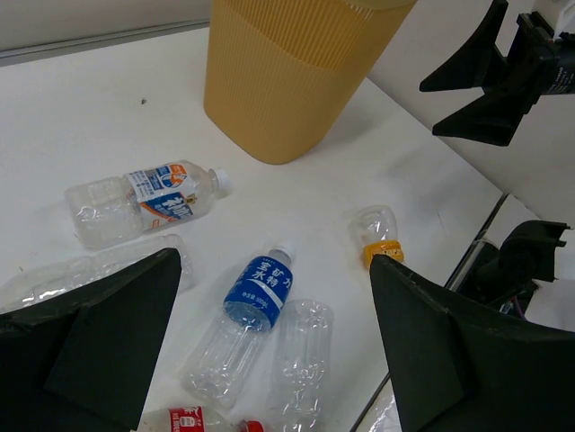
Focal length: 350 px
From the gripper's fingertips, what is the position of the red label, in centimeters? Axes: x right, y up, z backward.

(-8.7, -16.3, -16.6)

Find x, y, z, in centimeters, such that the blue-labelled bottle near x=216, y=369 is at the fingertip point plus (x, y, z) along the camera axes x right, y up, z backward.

(-7.2, -14.9, -23.9)

